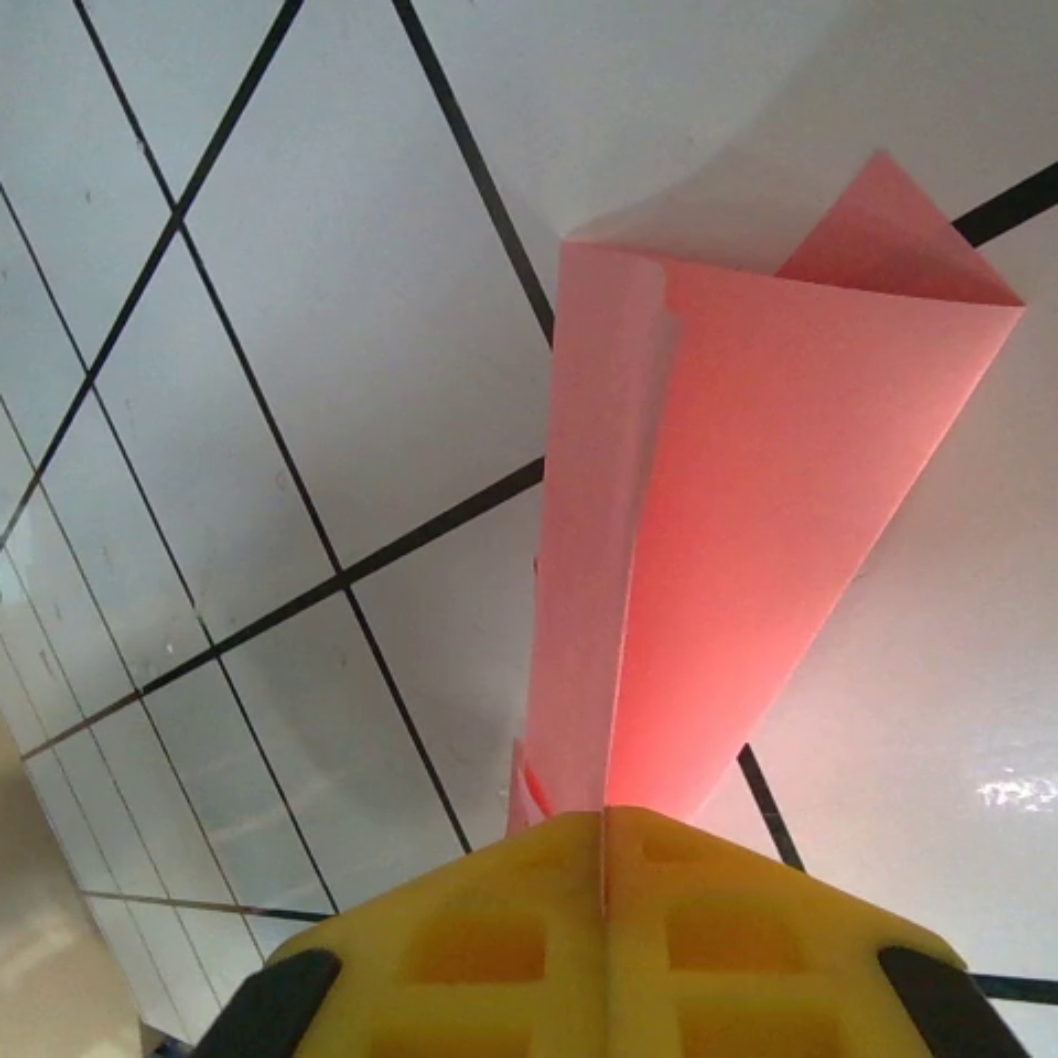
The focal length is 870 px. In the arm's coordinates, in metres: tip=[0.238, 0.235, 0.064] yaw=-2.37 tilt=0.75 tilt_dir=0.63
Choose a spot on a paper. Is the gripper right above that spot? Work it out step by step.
Paper: pixel (748, 424)
Going straight down, the gripper lands at: (841, 670)
Gap right in the image ≈ -0.012 m
Gap up in the image ≈ 0.038 m
Image right, in the arm's axes = (cos(yaw), sin(yaw)) = (cos(-2.37), sin(-2.37)) = (-0.717, -0.697)
Image up, in the arm's axes = (-sin(yaw), cos(yaw)) = (0.697, -0.717)
Move = gap right * image right + gap up * image up = -0.012 * (-0.717, -0.697) + 0.038 * (0.697, -0.717) = (0.035, -0.019) m
New position = tip + move = (0.238, 0.235) + (0.035, -0.019) = (0.273, 0.216) m
Length of the move = sqrt(0.035^2 + (-0.019)^2) = 0.040 m
Lined up (within 0.02 m)? 0.040 >= 0.02, so no
